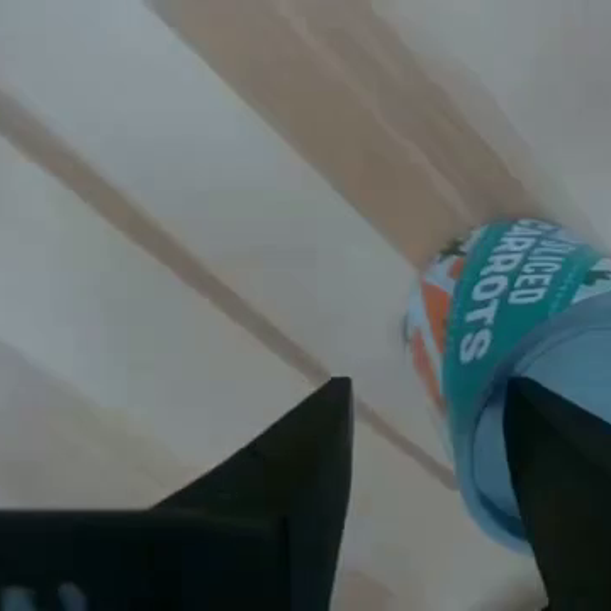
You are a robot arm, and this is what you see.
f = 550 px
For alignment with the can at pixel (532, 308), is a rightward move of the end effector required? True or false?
True

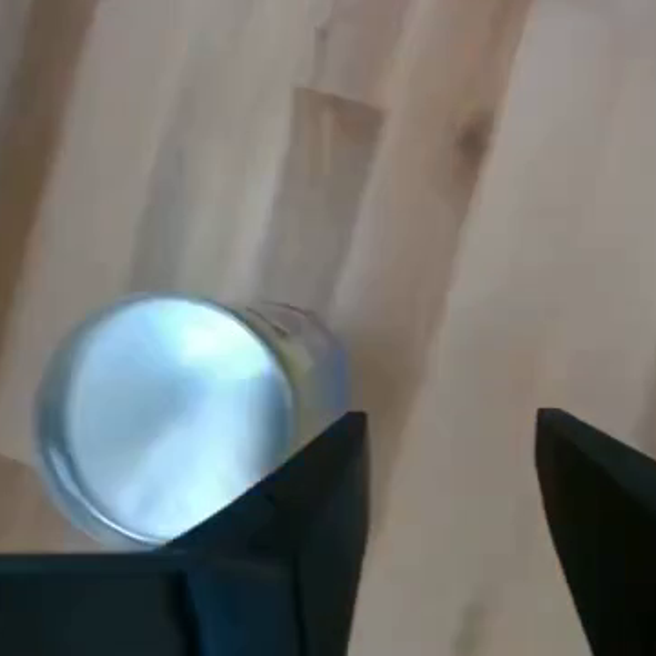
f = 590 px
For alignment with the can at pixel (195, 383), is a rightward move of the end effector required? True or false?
False

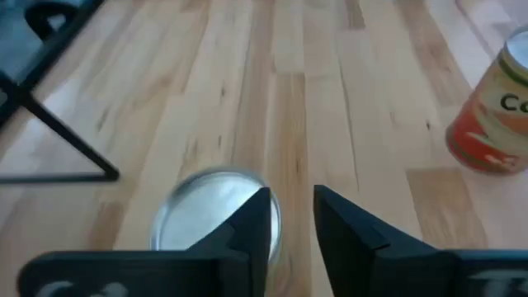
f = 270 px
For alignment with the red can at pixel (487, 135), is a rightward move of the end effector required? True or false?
True

